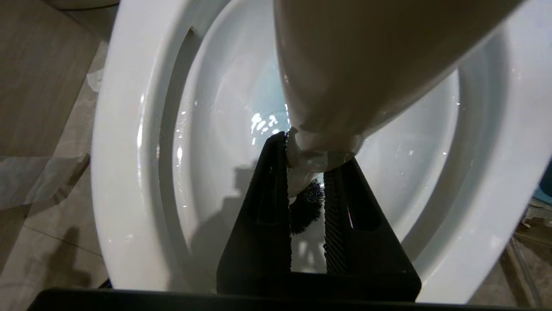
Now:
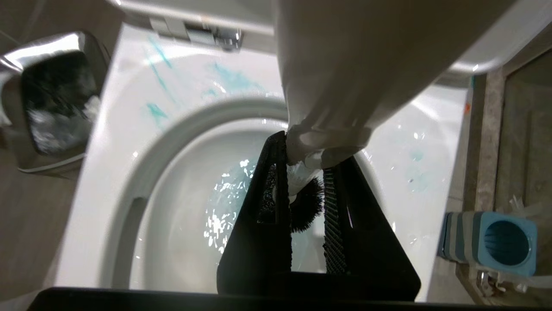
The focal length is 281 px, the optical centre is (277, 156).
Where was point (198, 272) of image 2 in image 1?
[241, 149]
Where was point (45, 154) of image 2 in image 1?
out of view
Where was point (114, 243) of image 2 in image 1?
[167, 75]
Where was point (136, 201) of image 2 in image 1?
[192, 32]
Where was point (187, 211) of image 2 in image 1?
[238, 75]
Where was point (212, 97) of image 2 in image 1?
out of view
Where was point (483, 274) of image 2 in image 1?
hidden
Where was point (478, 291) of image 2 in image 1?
hidden
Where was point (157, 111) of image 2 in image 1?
out of view
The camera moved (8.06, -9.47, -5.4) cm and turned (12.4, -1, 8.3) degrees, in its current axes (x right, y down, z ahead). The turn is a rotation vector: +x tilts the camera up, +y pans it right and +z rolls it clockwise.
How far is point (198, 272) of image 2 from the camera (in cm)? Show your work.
Match in image 1: (241, 149)
Lens distortion: small
With the camera's turn undone = (241, 149) rotated by (-12.4, 1, -8.3) degrees = (249, 215)
Parallax in y = 215 - 272 = -57 px
Pixels from centre = 215 - 156 = 59 px
Depth = (focal length * move down - pixels from centre * move ahead) / parallax = (281 * (-9.47) - 59 * (-5.4)) / (-57) = (-2661.07 - (-318.6)) / (-57) = -2342.47 / (-57) = 41.1 cm
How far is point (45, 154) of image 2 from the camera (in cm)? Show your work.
Match in image 1: out of view, so can't triangulate
Estimated depth: about 43.5 cm
